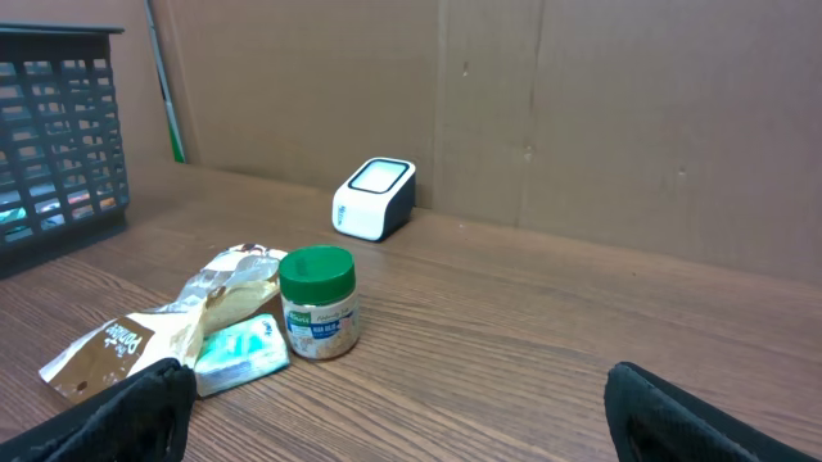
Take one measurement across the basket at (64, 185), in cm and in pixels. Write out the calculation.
Actual size ~ 26.5 cm
Edges: (64, 26), (64, 236)
Size in pixels = 236 - 26 = 210 px
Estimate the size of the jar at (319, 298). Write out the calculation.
Actual size ~ 10.1 cm
Edges: (313, 246), (327, 358)
Size in pixels = sqrt((327 - 313)**2 + (358 - 246)**2) = 113 px
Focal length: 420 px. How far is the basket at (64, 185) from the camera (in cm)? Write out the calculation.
Depth = focal length * actual size / size in pixels = 420 * 26.5 / 210 = 53.0 cm
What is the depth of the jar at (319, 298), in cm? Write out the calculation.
Depth = focal length * actual size / size in pixels = 420 * 10.1 / 113 = 37.5 cm
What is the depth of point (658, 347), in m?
0.391
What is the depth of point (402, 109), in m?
0.679
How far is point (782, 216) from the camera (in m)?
0.486
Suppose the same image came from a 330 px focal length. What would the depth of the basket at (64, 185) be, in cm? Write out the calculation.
Depth = focal length * actual size / size in pixels = 330 * 26.5 / 210 = 41.6 cm
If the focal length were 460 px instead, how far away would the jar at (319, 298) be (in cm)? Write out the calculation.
Depth = focal length * actual size / size in pixels = 460 * 10.1 / 113 = 41.1 cm
